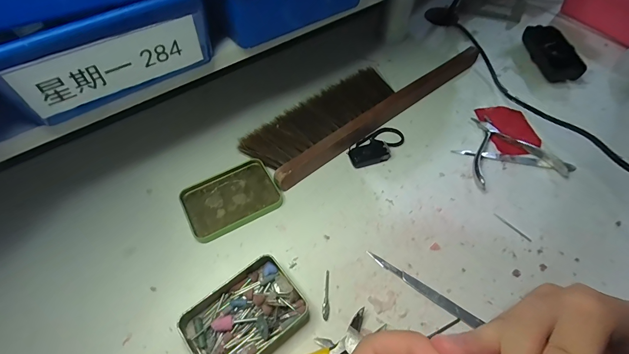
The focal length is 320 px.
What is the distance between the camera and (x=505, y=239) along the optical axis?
331mm

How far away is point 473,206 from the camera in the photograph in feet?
1.159

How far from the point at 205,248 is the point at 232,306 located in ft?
0.225

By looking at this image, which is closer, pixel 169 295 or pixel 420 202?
pixel 169 295

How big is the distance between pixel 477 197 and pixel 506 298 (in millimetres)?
110

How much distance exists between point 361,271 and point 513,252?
6.06 inches

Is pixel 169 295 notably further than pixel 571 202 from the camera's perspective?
No

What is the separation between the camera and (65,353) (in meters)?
0.276

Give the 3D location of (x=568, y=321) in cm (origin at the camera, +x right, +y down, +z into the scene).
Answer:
(11.5, 6.6, 14.7)

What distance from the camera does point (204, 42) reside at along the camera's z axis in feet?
0.835

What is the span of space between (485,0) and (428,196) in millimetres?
464

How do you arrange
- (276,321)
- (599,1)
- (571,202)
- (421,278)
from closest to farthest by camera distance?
1. (276,321)
2. (421,278)
3. (571,202)
4. (599,1)

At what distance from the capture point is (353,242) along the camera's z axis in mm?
332

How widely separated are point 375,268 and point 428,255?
2.15 inches

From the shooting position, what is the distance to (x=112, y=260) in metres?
0.324

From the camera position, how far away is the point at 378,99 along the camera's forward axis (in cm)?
41.8

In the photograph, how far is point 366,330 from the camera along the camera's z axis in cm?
28.1

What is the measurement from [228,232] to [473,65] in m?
0.434

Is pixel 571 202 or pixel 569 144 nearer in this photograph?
pixel 571 202

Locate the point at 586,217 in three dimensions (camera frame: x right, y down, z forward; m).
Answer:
(0.290, 0.043, 0.345)

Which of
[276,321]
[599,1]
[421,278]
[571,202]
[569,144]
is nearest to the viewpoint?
[276,321]

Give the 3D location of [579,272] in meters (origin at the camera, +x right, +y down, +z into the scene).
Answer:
(0.254, 0.091, 0.310)

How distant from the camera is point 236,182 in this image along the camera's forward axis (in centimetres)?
37.2
